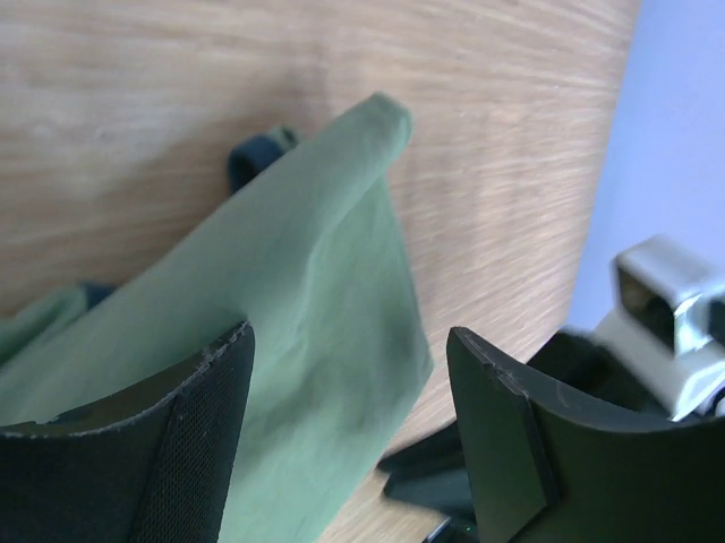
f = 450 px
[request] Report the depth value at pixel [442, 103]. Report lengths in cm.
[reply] 29.8 centimeters
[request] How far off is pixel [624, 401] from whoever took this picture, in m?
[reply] 0.191 meters
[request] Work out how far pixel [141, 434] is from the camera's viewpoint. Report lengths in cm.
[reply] 6.9 centimeters
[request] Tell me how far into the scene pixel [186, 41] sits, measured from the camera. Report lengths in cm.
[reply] 17.3 centimeters
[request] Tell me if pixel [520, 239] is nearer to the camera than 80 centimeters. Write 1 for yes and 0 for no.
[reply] 1
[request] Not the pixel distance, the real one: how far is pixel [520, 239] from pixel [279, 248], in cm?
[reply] 34.6 centimeters
